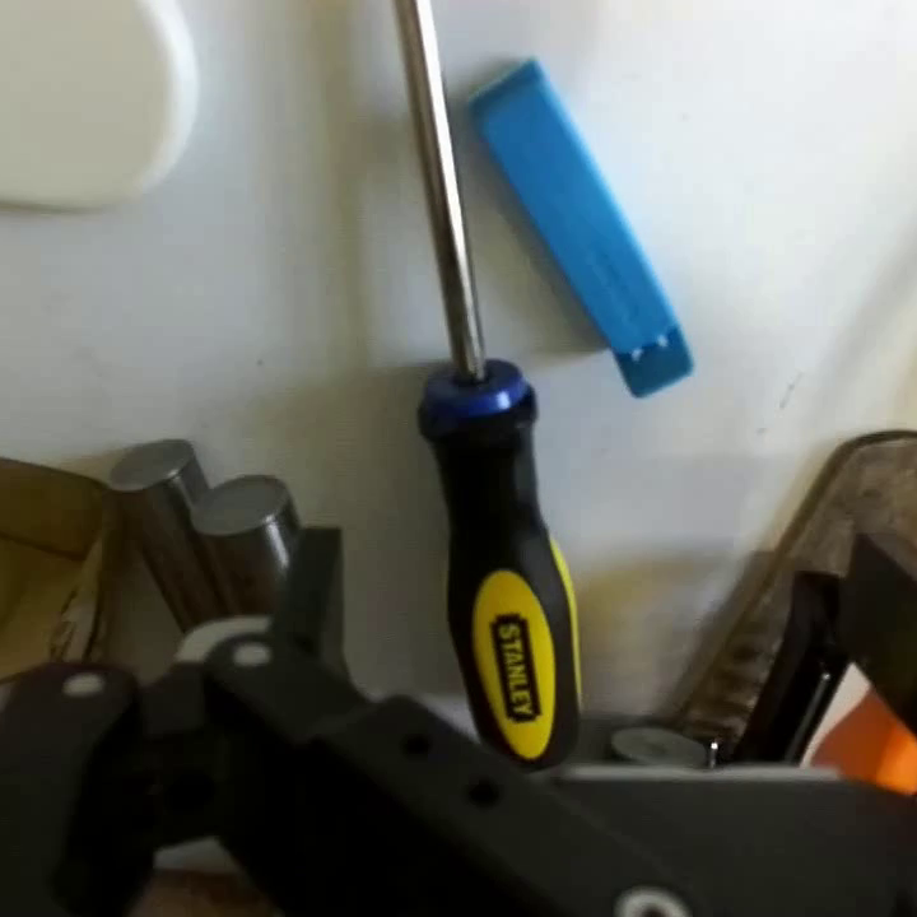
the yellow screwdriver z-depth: 0.184 m.
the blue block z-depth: 0.159 m.
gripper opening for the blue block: 0.014 m.
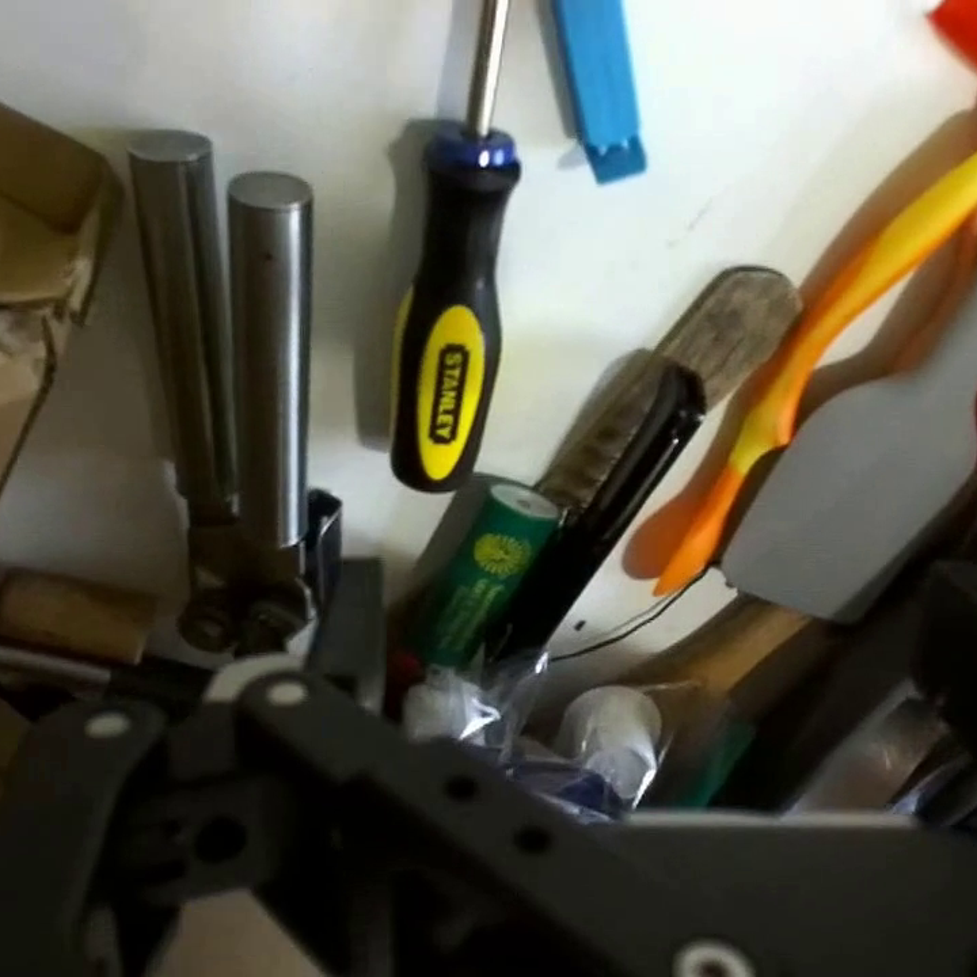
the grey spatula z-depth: 0.287 m.
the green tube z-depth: 0.296 m.
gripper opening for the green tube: 0.022 m.
